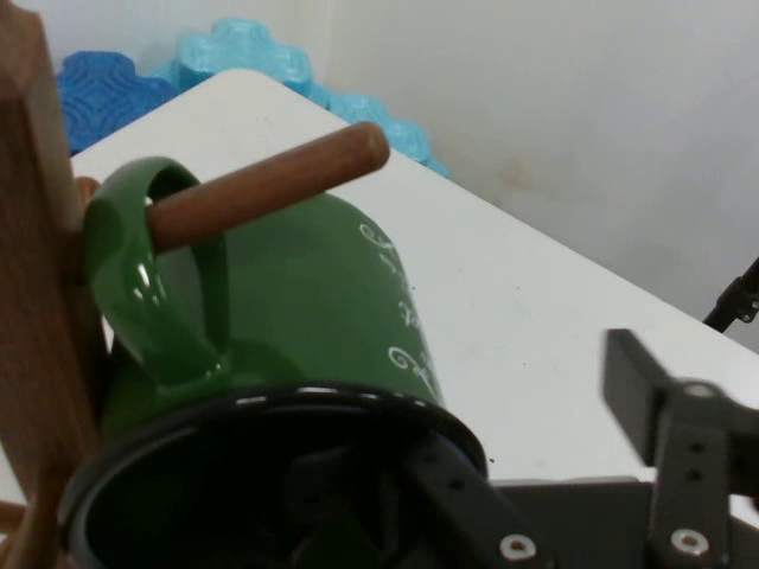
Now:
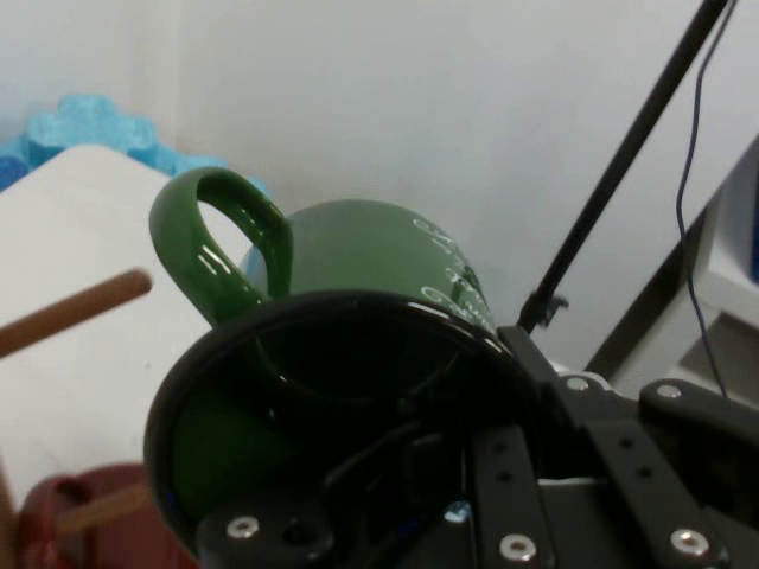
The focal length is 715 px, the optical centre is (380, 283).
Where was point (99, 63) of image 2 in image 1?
out of view
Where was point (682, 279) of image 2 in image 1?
out of view
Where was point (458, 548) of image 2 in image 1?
on the gripper
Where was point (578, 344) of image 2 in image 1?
out of view
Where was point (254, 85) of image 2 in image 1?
[415, 25]
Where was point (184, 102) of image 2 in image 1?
[338, 43]
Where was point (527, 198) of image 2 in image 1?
[723, 169]
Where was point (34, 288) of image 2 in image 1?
hidden
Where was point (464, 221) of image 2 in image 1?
[639, 192]
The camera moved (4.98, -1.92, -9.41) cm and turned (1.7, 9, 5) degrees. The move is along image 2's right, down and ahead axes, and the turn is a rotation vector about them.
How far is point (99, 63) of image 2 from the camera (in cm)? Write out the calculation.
Match in image 1: out of view, so can't triangulate
Depth: about 89.4 cm
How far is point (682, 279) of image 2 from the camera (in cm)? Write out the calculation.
Match in image 1: out of view, so can't triangulate
Depth: about 110.1 cm
